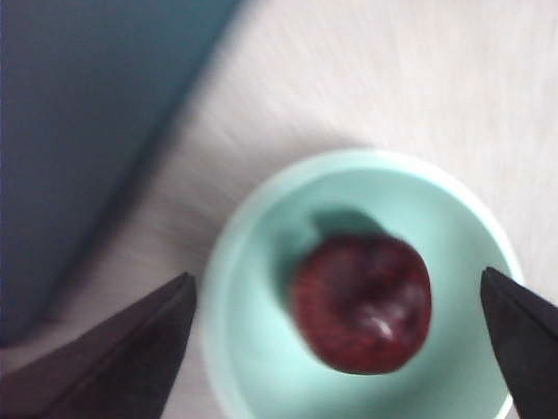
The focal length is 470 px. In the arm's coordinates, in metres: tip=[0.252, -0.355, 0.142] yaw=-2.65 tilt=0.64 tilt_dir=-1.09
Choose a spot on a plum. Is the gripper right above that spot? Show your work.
Plum: at (361, 304)
Spot straight below the gripper: (342, 291)
Offset right in the image ≈ 0.007 m
Offset up in the image ≈ -0.004 m
Image right, in the arm's axes = (cos(yaw), sin(yaw)) = (cos(-2.65), sin(-2.65)) = (-0.882, -0.472)
Image up, in the arm's axes = (-sin(yaw), cos(yaw)) = (0.472, -0.882)
Move = offset right × image right + offset up × image up = 0.007 × (-0.882, -0.472) + (-0.004) × (0.472, -0.882) = (-0.008, 0.000) m
Goal = tip + move = (0.252, -0.355) + (-0.008, 0.000) = (0.244, -0.355) m
Length of the move = √((-0.008)² + 0.000²) = 0.008 m
Lined up (within 0.02 m)? 0.008 < 0.02, so yes
